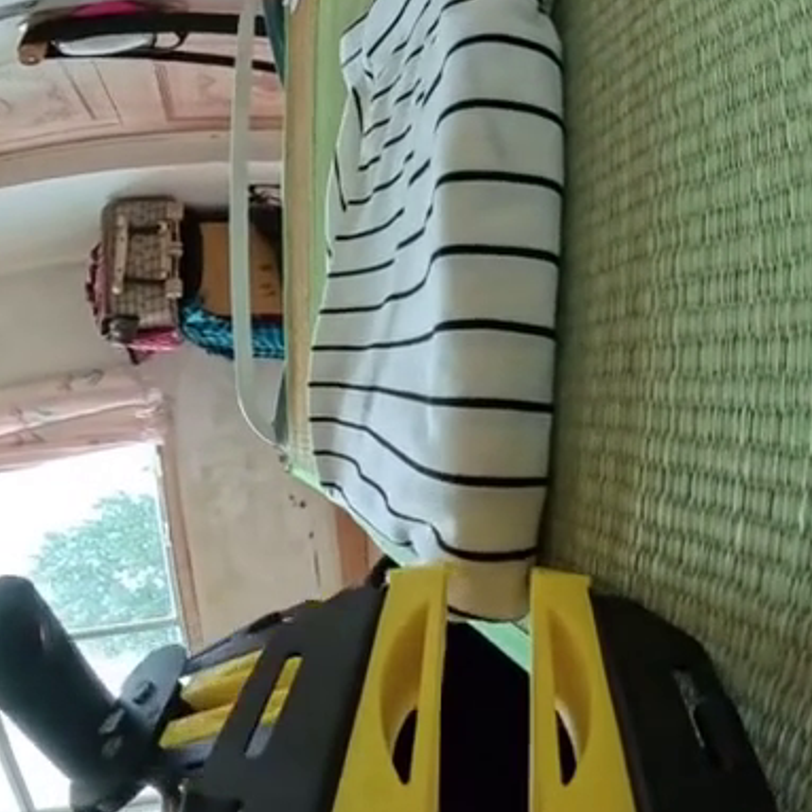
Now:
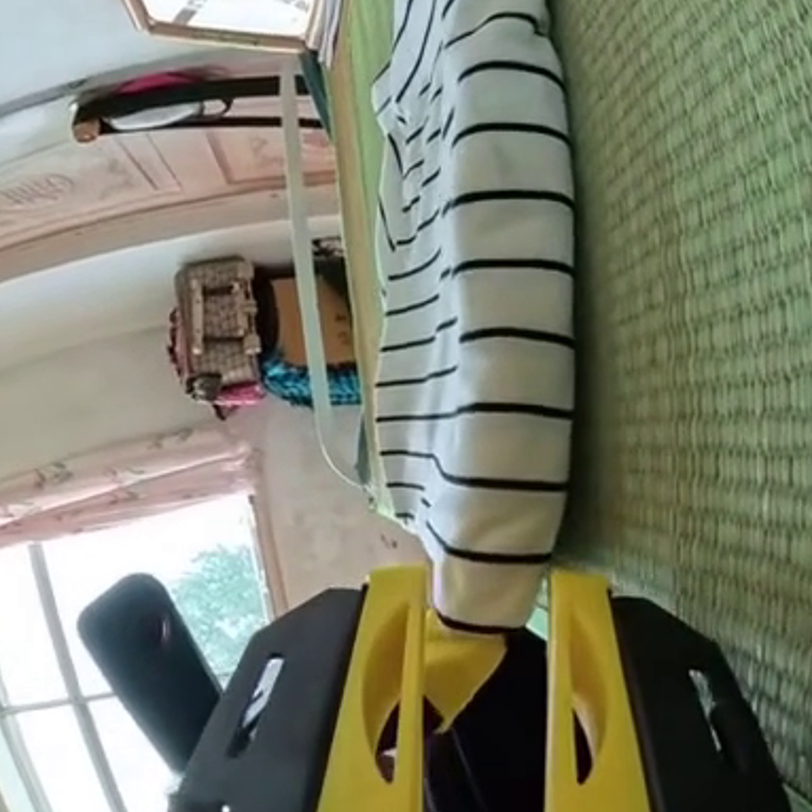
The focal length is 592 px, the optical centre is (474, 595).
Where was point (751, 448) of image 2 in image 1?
[730, 474]
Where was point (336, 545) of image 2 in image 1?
[242, 502]
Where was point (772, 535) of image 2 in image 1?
[743, 563]
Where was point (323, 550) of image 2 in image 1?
[229, 505]
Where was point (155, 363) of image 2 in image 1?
[71, 300]
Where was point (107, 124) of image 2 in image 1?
[54, 47]
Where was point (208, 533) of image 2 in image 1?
[112, 480]
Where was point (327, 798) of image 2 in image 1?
moved
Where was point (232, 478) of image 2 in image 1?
[141, 425]
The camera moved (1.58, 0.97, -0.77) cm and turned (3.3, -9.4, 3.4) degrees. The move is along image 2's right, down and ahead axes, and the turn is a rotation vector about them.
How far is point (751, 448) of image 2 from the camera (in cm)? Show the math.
In image 1: (730, 474)
Lens distortion: too large to triangulate
Depth by eye ≈ 13.8 cm
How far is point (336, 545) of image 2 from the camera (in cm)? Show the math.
In image 1: (242, 502)
Lens distortion: too large to triangulate
Depth by eye ≈ 318.8 cm
